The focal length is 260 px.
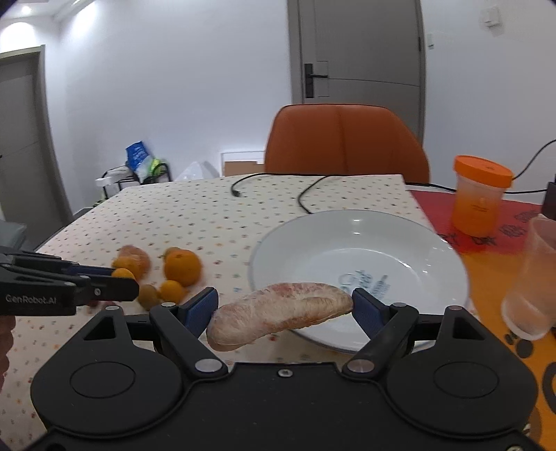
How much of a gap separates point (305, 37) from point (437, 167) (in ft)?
3.803

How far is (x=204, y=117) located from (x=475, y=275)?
1.858 meters

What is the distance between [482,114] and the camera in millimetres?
782

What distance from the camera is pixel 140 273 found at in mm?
271

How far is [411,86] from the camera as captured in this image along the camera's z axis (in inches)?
53.95

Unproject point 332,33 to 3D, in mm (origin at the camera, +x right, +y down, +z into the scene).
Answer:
(297, -1245, 1286)

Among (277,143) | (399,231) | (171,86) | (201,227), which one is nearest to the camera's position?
(399,231)

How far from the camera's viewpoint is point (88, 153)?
1920mm

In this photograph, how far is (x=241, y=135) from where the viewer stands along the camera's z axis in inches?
67.97

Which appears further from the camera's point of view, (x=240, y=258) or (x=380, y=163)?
(x=380, y=163)

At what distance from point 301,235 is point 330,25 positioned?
1.647 meters

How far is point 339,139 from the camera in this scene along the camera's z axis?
68.9 cm

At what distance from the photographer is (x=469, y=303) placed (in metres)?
0.207

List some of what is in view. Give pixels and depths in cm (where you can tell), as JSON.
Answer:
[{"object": "peeled pomelo segment", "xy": [278, 309], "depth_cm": 12.0}, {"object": "translucent cup", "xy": [531, 281]}, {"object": "orange-lidded jar", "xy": [481, 195], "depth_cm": 29.2}, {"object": "plate", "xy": [431, 243], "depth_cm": 25.5}]

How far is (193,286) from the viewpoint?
0.265 metres

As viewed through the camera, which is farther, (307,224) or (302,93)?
(302,93)

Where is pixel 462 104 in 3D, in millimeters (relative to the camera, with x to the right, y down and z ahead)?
(867, -612, 940)

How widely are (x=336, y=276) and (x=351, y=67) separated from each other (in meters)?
1.601
